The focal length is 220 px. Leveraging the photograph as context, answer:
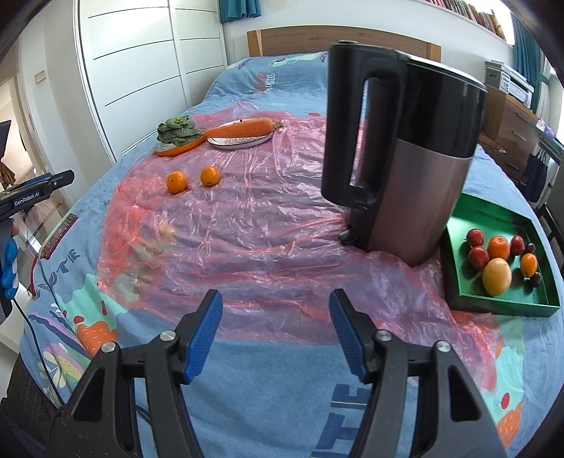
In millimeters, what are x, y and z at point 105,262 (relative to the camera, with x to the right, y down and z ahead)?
(-284, 43, 279)

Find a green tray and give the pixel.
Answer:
(500, 303)

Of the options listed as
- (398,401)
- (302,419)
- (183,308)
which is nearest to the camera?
(398,401)

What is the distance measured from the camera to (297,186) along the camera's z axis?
34.3cm

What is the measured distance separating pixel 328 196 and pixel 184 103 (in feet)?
4.991

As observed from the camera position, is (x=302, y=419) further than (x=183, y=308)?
No

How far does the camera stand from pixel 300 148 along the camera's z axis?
1.405 ft

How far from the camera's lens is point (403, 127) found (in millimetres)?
142

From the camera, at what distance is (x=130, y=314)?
222 millimetres

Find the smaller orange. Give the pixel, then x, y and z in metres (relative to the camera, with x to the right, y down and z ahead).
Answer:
(209,175), at (-0.121, -0.113, 0.379)

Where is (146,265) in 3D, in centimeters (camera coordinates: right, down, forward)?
(-18.4, 4.1, 27.0)

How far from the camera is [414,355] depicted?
6.2cm

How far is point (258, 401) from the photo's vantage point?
0.153m

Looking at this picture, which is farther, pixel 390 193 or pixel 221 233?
pixel 221 233

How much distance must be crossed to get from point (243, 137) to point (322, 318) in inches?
18.66

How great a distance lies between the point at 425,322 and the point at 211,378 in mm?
222

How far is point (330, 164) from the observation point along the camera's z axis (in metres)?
0.169

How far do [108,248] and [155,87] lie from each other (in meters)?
1.205

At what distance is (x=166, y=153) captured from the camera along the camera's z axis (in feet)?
1.692
